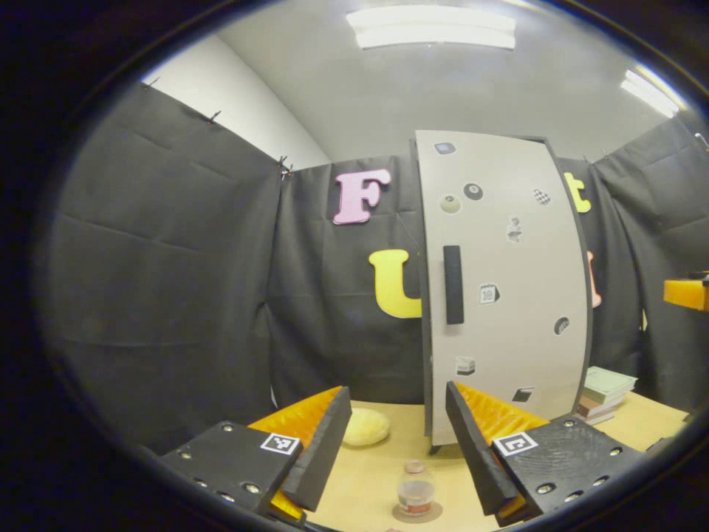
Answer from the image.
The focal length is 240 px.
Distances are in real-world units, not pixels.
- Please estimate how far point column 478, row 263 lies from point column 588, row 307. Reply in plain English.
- From point column 478, row 263 to point column 588, row 307 it is 11.5 inches.
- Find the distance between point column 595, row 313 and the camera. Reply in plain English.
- Measured from the camera, point column 595, row 313 is 25.7 inches away.
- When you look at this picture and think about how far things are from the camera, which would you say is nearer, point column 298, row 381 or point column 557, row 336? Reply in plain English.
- Checking point column 298, row 381 against point column 557, row 336, the one with less depth is point column 557, row 336.
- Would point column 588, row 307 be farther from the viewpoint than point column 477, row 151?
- no
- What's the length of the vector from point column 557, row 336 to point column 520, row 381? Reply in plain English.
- The direct distance between point column 557, row 336 and point column 520, row 381 works out to 5.4 inches.
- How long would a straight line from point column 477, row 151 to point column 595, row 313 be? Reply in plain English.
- Point column 477, row 151 and point column 595, row 313 sit about 40.7 inches from each other.
